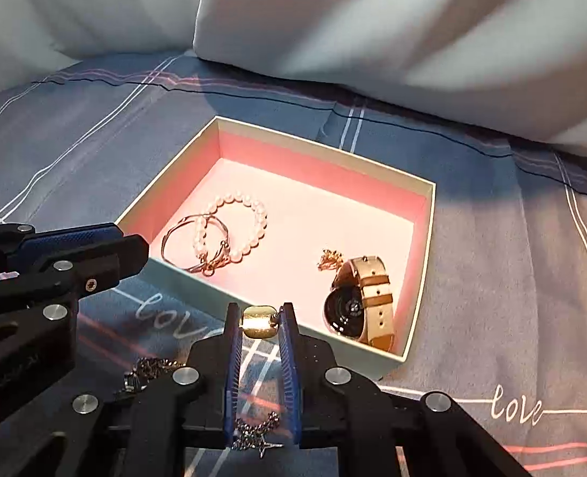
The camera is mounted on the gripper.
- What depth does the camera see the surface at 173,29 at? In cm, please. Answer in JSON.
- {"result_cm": 41.9}
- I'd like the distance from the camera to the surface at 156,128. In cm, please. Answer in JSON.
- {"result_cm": 34.7}
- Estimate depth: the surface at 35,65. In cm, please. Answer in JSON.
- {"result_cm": 44.7}
